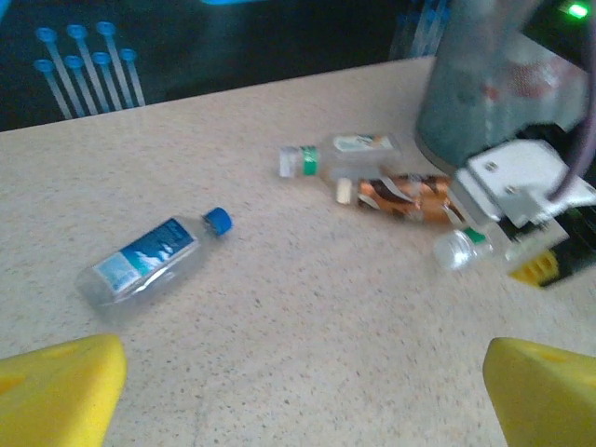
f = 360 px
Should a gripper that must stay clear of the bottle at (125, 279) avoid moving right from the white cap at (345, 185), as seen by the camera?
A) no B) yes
A
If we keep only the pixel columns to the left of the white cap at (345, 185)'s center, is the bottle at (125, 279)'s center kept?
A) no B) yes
B
